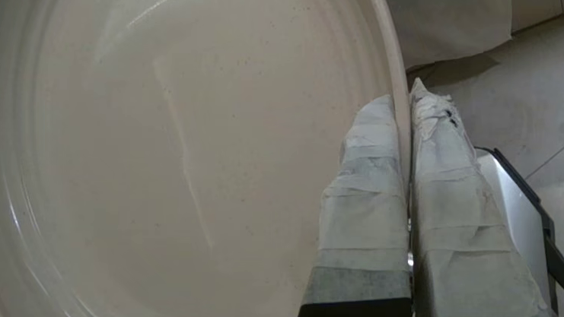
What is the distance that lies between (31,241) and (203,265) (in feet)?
0.249

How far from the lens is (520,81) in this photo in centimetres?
102.3

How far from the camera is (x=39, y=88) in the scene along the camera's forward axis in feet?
0.720

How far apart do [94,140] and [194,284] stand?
2.84 inches

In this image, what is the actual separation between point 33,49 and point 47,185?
5.6cm

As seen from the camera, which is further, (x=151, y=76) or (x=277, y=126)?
(x=151, y=76)

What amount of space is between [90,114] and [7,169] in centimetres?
4.1

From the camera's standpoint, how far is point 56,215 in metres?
0.218

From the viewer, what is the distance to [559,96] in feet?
3.206

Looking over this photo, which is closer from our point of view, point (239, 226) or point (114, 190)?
point (239, 226)

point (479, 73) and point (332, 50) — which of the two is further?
point (479, 73)

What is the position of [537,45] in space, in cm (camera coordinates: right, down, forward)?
(56.2, -24.8, 100.1)

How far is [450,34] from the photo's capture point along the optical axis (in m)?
0.814

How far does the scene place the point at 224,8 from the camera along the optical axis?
177 mm

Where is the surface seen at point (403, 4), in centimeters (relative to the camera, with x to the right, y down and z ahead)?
(18.8, -23.9, 73.2)

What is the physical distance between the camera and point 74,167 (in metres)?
0.216

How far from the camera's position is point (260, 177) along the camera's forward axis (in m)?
0.175
